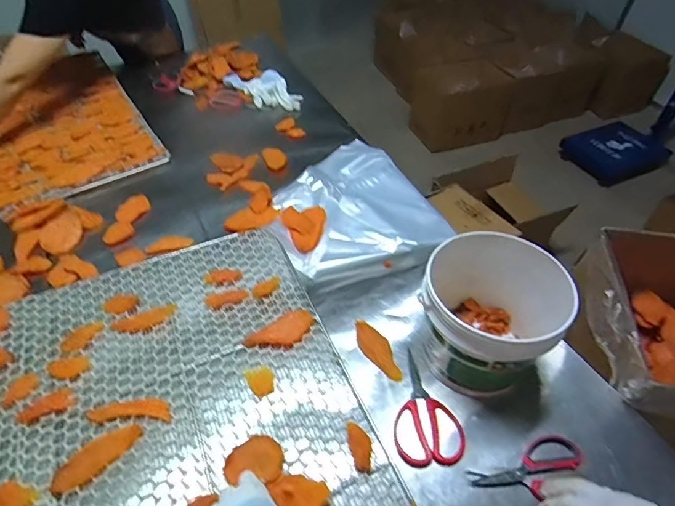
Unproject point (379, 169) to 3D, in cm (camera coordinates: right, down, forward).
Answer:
(10.3, -20.4, 101.7)

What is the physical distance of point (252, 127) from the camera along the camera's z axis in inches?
45.82

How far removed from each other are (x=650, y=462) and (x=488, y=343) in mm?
291

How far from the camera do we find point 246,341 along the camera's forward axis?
0.691 m

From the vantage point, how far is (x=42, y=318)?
726 mm

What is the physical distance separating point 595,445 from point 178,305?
69.4 cm

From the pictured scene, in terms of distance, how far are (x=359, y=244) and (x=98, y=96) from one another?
89.7 centimetres

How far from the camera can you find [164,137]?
1.120m

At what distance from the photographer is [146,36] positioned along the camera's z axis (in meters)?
1.334

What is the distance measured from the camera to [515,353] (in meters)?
0.533

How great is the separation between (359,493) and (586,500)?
0.265 metres

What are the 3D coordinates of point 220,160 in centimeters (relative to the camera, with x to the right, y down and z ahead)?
(-28.8, -22.7, 102.5)

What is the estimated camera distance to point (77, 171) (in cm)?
98.0

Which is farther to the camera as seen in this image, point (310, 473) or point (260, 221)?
point (260, 221)

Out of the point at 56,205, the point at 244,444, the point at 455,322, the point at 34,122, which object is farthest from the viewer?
the point at 34,122

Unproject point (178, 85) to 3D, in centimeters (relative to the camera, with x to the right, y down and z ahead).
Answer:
(-47.8, -50.6, 125.4)

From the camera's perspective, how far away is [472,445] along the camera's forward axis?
0.593 m

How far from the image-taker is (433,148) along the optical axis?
2.035 meters

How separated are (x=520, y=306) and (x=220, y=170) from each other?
0.729 m

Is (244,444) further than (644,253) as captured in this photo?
No

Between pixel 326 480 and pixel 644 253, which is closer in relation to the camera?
pixel 326 480

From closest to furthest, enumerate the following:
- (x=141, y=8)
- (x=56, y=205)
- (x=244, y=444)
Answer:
(x=244, y=444)
(x=56, y=205)
(x=141, y=8)

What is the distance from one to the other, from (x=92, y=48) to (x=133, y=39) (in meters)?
0.175
